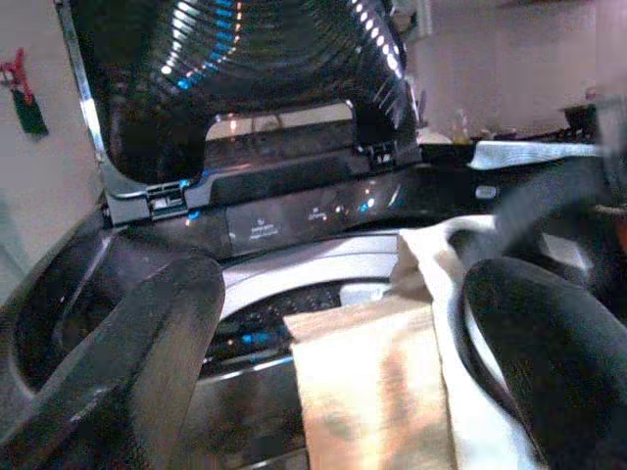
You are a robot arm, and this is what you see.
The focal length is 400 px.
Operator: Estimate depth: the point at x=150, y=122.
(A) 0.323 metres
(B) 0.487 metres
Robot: (B) 0.487 metres
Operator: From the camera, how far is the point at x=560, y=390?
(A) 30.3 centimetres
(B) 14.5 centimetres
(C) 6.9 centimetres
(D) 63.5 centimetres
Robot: (C) 6.9 centimetres
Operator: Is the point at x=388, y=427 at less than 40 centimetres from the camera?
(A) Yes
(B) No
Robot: (A) Yes
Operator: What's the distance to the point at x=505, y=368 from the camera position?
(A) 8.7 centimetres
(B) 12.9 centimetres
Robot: (A) 8.7 centimetres
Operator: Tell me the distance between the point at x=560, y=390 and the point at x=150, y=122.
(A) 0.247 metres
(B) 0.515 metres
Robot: (B) 0.515 metres
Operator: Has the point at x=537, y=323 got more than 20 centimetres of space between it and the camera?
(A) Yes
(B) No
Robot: (B) No
